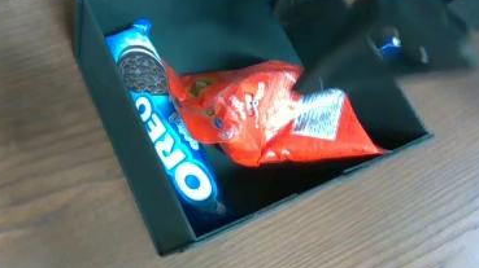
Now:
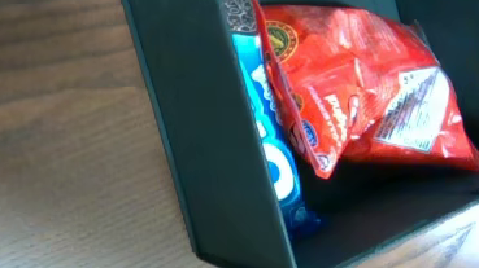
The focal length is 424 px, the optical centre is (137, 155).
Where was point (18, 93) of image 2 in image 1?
[51, 189]
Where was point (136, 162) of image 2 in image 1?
[135, 229]
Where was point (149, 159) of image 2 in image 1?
[144, 226]
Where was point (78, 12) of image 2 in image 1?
[88, 133]
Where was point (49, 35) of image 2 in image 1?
[70, 150]
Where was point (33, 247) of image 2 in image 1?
out of view
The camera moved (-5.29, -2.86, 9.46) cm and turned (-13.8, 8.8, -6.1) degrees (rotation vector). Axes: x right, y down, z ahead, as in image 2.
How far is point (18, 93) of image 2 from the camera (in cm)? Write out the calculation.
Match in image 1: (51, 189)
Lens distortion: small
Corrected for the turn = (51, 189) rotated by (13.8, -8.8, 6.1) degrees = (-19, 72)
Shift in x = -19 - 18 = -37 px
Pixels from centre = -19 - 137 = -156 px
Depth = (focal length * move right - pixels from centre * move ahead) / shift = (424 * (-5.29) - (-156) * 9.46) / (-37) = (-2242.96 - (-1475.76)) / (-37) = -767.2 / (-37) = 20.7 cm
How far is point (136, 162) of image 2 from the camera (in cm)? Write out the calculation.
Match in image 1: (135, 229)
Lens distortion: small
Corrected for the turn = (135, 229) rotated by (13.8, -8.8, 6.1) degrees = (67, 122)
Shift in x = 67 - 136 = -69 px
Pixels from centre = 67 - 137 = -70 px
Depth = (focal length * move right - pixels from centre * move ahead) / shift = (424 * (-5.29) - (-70) * 9.46) / (-69) = (-2242.96 - (-662.2)) / (-69) = -1580.76 / (-69) = 22.9 cm
